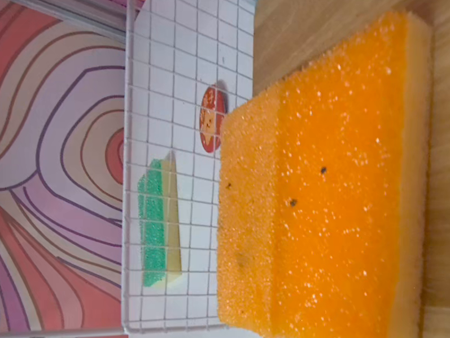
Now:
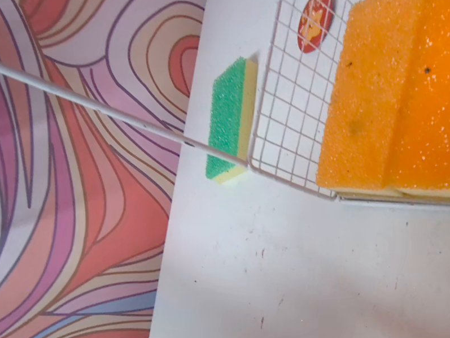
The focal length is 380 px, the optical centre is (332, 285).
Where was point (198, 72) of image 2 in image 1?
[125, 168]
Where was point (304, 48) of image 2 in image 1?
[207, 148]
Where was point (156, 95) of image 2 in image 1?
[98, 194]
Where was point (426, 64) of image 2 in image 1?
[291, 196]
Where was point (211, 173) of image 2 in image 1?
[148, 281]
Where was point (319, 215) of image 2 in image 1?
[244, 336]
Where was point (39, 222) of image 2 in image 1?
out of view
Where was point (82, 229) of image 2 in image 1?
out of view
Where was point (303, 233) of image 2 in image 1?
out of view
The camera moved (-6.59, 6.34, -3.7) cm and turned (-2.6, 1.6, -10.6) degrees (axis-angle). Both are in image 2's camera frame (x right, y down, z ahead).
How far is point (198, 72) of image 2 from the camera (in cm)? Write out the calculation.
In image 1: (125, 168)
Lens distortion: small, but non-square pixels can throw off triangulation
Depth by eye ≈ 57.1 cm
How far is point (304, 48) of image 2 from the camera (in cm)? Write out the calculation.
In image 1: (207, 148)
Lens distortion: small, but non-square pixels can throw off triangulation
Depth by eye ≈ 35.2 cm
